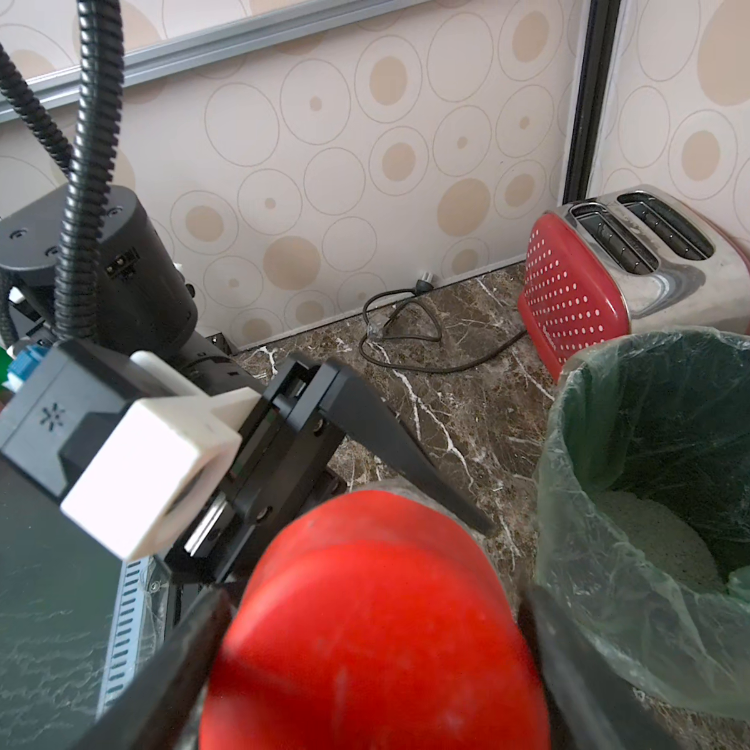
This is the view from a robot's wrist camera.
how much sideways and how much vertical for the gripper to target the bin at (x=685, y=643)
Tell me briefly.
About 15.0 cm right and 11.2 cm down.
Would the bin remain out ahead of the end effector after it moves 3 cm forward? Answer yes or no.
Yes.
